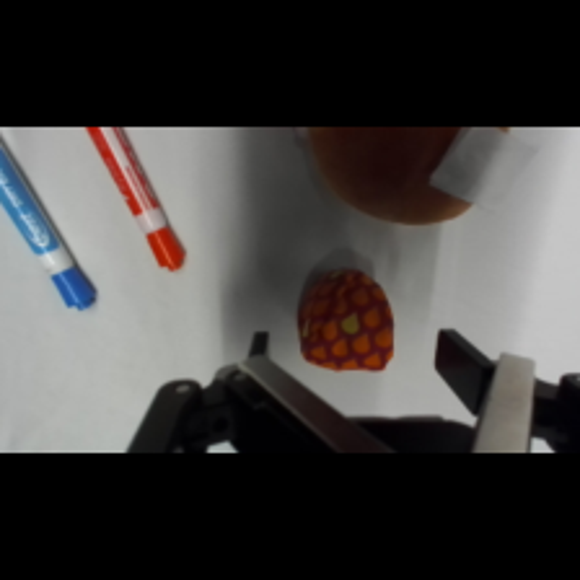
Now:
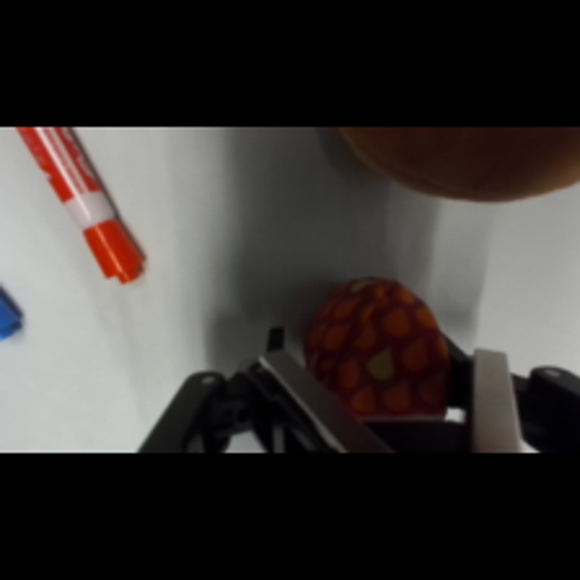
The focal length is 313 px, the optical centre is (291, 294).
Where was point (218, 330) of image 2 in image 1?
[235, 306]
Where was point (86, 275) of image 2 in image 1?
[143, 265]
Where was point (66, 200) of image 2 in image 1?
[136, 214]
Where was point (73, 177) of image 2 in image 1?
[143, 198]
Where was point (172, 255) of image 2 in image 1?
[204, 251]
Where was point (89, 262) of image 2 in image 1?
[146, 256]
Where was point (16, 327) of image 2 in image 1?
[92, 301]
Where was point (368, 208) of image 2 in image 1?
[344, 222]
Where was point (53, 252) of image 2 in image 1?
[121, 248]
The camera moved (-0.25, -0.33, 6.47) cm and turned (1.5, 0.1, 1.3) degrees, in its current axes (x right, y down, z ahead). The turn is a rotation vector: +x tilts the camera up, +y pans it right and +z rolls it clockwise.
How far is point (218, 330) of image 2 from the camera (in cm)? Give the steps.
Same point in image 1: (235, 306)
Lens distortion: small
Without the rotation = (235, 306) rotated by (-1.5, -0.1, -1.3) degrees = (235, 315)
Disparity in x = 235 - 218 = 17 px
Pixels from centre = 235 - 291 = -56 px
Depth = (focal length * move right - pixels from centre * move ahead) / disparity = (313 * (-0.25) - (-56) * 6.47) / 17 = (-78.25 - (-362.32)) / 17 = 284.07 / 17 = 16.7 cm
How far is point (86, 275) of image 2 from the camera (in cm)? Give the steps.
Same point in image 1: (143, 265)
Lens distortion: small
Without the rotation = (143, 265) rotated by (-1.5, -0.1, -1.3) degrees = (142, 277)
Disparity in x = 142 - 86 = 56 px
Pixels from centre = 142 - 291 = -149 px
Depth = (focal length * move right - pixels from centre * move ahead) / disparity = (313 * (-0.25) - (-149) * 6.47) / 56 = (-78.25 - (-964.03)) / 56 = 885.78 / 56 = 15.8 cm
